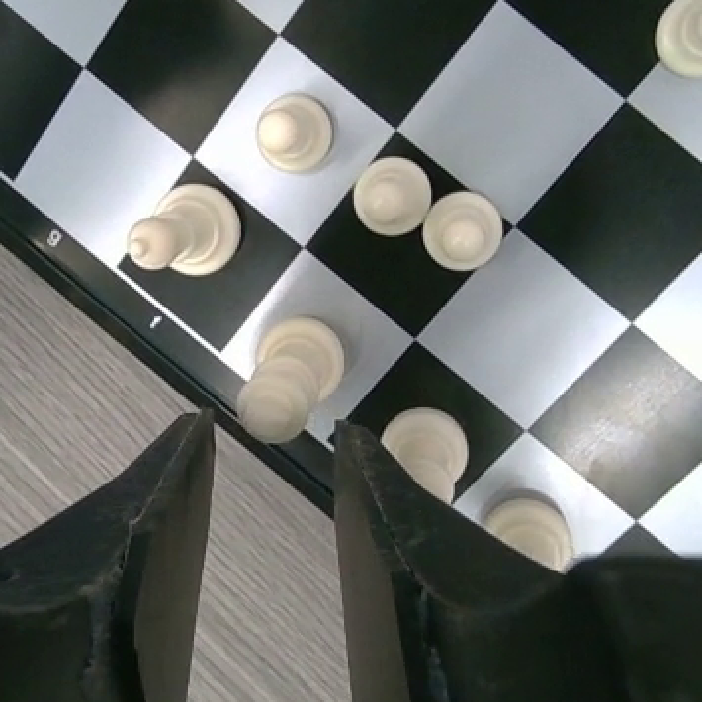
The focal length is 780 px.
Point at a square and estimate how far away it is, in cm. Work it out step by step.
Position in the image: (511, 109)
Opposite edges: (458, 176), (562, 50)
Apparent size = √((562 - 458)² + (176 - 50)²) = 163 px
Physical size ≈ 3.1 cm
Depth = focal length × physical size / apparent size = 780 × 3.1 / 163 = 14.8 cm
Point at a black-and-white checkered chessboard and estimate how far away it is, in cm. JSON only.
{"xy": [679, 352], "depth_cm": 15.7}
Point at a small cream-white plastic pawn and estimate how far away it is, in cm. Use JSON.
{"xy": [301, 358], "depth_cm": 16.3}
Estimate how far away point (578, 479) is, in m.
0.168
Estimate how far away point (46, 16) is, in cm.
16.9
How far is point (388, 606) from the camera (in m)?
0.082
